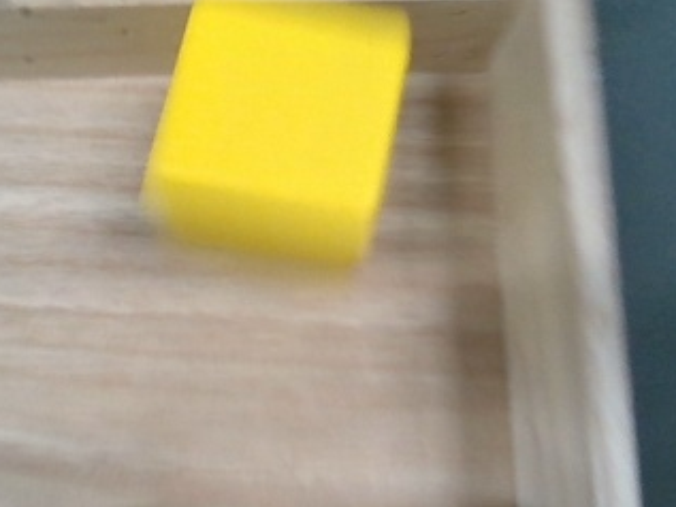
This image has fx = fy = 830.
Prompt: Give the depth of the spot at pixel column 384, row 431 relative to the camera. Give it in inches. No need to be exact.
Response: 8 inches

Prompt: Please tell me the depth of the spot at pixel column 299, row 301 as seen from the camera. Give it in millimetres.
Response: 211 millimetres

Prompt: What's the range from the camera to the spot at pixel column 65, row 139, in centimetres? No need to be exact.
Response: 21 centimetres

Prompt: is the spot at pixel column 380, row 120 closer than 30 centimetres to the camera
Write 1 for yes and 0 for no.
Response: 1

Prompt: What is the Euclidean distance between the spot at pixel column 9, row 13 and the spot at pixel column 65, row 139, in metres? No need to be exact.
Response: 0.04 metres

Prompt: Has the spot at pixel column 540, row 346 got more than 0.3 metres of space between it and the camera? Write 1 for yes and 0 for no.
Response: 0

